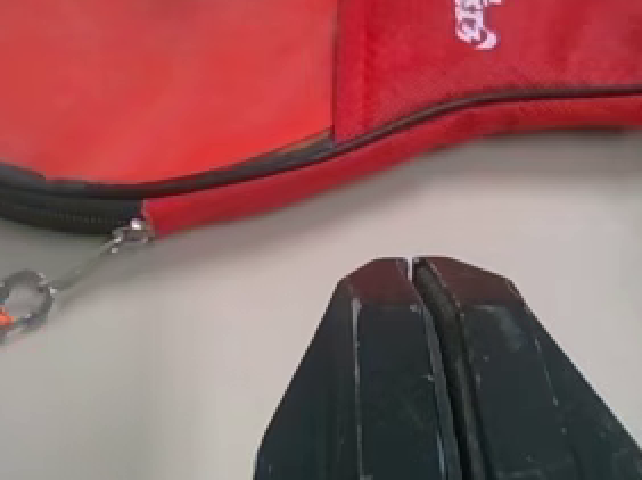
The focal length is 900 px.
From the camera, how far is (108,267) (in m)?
0.251

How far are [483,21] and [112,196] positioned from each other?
11.8 cm

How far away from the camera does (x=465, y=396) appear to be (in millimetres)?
69

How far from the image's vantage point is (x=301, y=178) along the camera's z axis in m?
0.250

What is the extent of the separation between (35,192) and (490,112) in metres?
0.129

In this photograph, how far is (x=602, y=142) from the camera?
0.262 m

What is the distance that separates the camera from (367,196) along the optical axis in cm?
25.9

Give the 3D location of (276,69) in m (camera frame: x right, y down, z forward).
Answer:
(-0.013, -0.051, 0.268)

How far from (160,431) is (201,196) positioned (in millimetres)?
64

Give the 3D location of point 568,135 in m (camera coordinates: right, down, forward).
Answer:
(0.073, -0.031, 0.264)

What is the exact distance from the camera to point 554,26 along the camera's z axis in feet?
0.843

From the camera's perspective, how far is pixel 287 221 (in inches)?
10.07

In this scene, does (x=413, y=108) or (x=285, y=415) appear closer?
(x=285, y=415)

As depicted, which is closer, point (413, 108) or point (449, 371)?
point (449, 371)

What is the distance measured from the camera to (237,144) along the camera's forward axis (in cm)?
25.4

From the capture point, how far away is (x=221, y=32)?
0.279m

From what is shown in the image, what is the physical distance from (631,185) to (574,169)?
17 mm

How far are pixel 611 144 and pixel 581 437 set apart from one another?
210mm

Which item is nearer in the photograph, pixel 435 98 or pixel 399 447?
pixel 399 447

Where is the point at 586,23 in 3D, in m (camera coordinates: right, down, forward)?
(0.077, -0.063, 0.256)

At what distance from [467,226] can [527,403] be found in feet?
0.606
